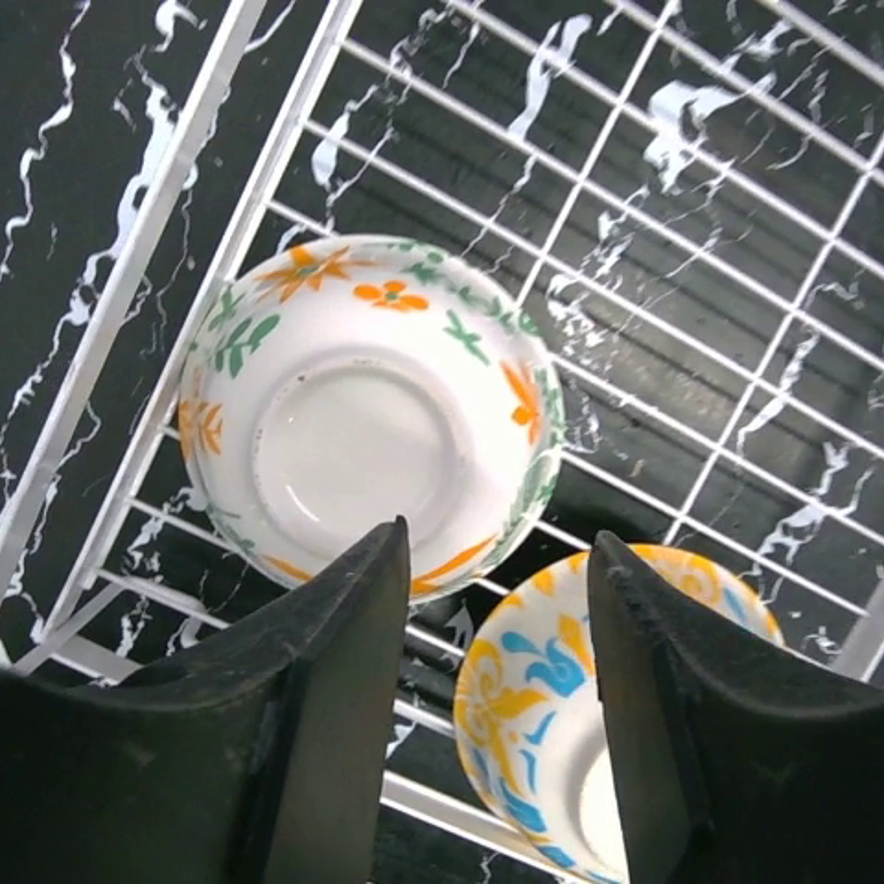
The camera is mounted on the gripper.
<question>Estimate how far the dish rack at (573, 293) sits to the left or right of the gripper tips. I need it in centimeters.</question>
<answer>2.8cm to the right, more or less.</answer>
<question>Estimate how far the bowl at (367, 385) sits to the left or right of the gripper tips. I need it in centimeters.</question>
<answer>3.4cm to the left, more or less.</answer>
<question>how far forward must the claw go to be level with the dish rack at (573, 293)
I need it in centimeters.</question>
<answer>14.4cm along the approach axis.</answer>
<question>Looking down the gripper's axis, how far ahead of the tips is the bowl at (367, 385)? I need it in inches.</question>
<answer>2.0in forward.</answer>
